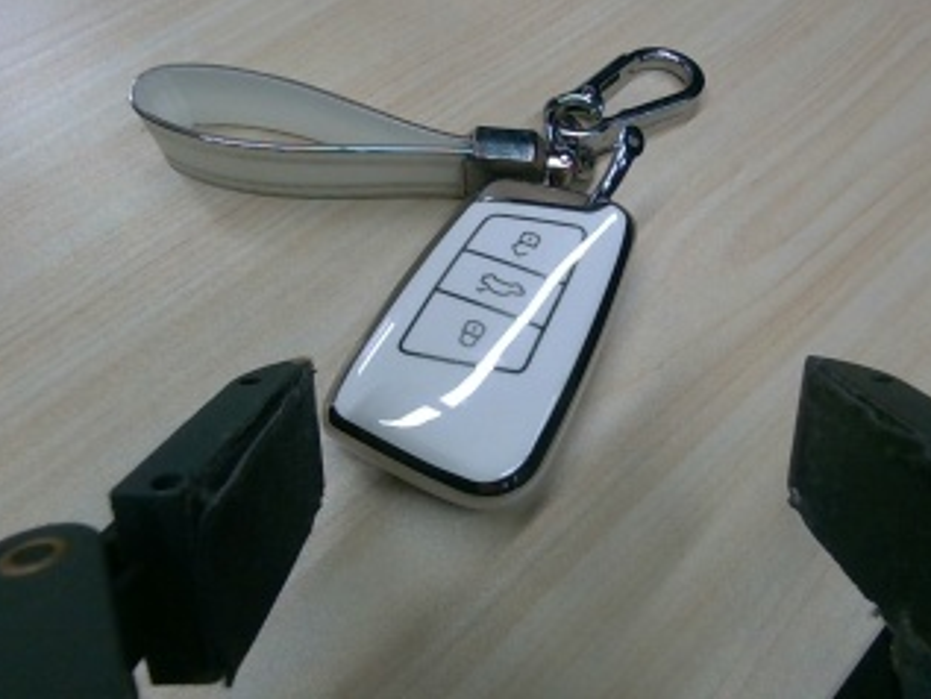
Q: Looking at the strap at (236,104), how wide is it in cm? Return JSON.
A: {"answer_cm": 2.2}
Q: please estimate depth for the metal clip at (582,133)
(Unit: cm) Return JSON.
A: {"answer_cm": 14.6}
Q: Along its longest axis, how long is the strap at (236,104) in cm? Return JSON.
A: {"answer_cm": 7.7}
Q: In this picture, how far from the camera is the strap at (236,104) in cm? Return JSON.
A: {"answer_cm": 15.0}
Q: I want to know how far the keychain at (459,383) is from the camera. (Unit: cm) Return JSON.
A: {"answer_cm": 11.1}
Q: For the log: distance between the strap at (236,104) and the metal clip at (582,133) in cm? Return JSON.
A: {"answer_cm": 8.2}
